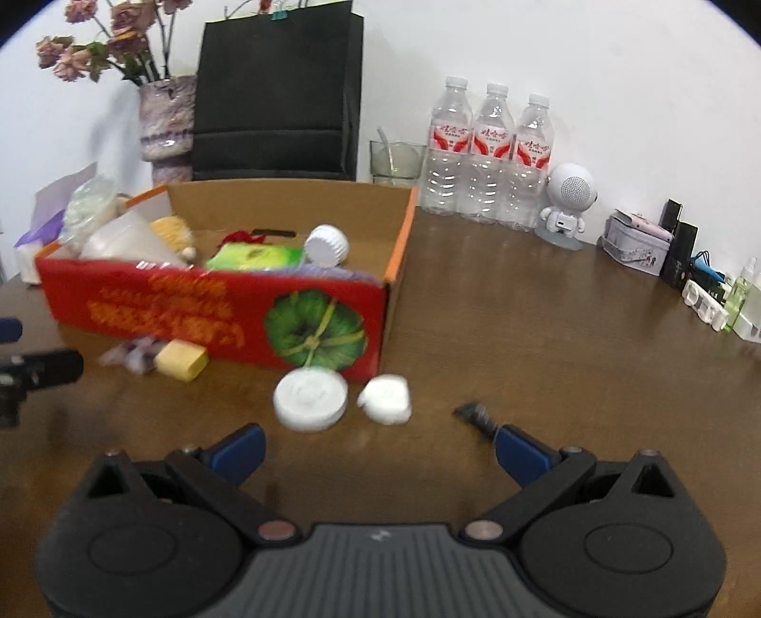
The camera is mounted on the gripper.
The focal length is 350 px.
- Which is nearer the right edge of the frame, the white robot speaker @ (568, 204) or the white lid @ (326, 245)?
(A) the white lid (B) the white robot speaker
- (B)
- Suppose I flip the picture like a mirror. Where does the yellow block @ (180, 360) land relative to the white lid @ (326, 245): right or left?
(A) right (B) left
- (A)
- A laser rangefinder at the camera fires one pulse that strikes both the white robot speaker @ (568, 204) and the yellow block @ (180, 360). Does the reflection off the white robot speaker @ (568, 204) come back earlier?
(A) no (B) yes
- (A)
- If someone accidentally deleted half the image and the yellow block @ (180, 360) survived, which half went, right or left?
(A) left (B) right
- (B)
